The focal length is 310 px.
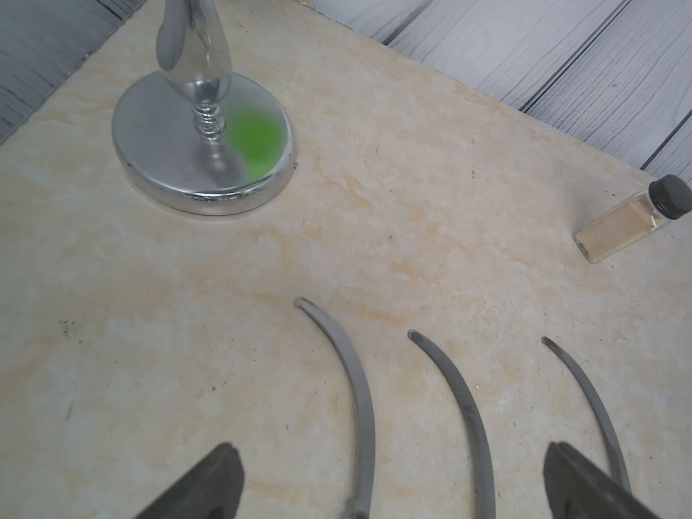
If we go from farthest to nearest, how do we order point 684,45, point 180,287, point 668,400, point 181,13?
point 684,45
point 668,400
point 180,287
point 181,13

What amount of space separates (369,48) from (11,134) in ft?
1.197

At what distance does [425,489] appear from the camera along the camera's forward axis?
0.725ft

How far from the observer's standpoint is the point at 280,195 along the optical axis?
11.79 inches

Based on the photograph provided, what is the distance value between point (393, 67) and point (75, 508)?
0.488 m

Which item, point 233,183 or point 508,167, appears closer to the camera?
point 233,183

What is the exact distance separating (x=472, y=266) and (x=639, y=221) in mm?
175

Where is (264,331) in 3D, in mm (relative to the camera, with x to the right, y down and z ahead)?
(-60, 52, 245)

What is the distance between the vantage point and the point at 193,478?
0.257ft

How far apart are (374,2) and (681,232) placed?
536mm

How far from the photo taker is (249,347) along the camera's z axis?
23.8 cm

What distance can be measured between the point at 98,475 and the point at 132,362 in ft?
0.197

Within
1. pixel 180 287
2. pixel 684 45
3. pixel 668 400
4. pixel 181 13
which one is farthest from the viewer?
pixel 684 45

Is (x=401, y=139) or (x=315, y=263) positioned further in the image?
(x=401, y=139)

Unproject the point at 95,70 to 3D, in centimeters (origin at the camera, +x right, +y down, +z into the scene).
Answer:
(-21.5, -15.4, 31.0)

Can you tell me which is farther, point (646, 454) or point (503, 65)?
point (503, 65)

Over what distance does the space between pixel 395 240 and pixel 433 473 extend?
0.618 ft

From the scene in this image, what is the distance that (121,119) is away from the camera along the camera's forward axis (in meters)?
0.267

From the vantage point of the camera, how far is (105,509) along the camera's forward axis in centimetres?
18.8

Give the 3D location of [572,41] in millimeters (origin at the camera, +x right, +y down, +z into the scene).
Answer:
(283, -254, 369)

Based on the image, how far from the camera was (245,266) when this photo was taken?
26.3cm

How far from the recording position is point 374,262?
0.290 m

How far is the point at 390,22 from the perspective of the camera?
0.399 m
